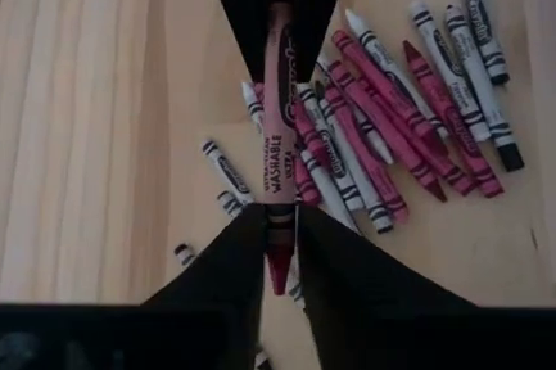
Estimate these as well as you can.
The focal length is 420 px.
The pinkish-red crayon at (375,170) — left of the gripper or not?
no
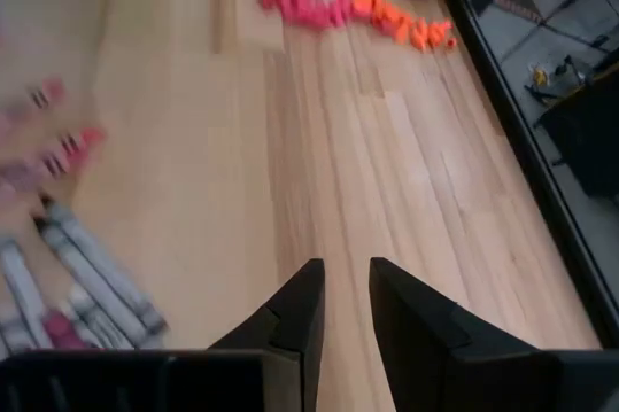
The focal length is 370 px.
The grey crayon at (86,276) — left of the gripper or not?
yes
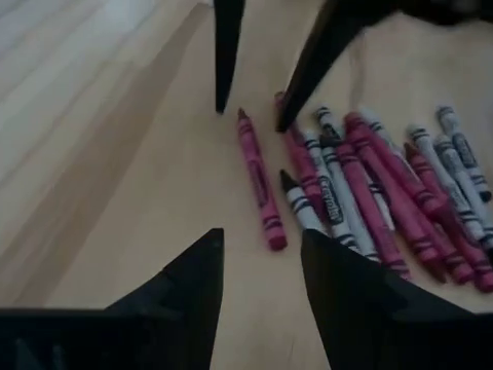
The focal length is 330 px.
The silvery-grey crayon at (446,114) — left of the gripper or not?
no
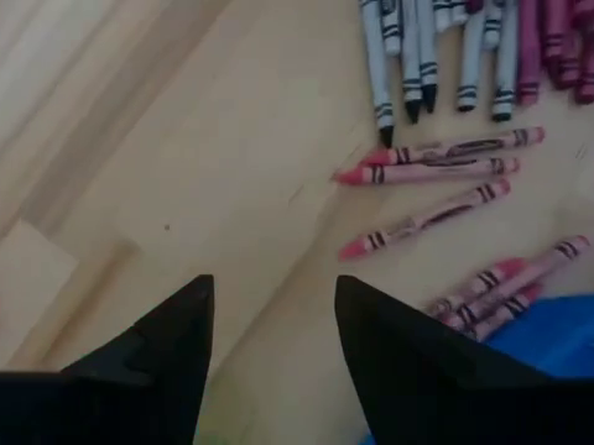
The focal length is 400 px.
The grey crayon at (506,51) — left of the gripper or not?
no
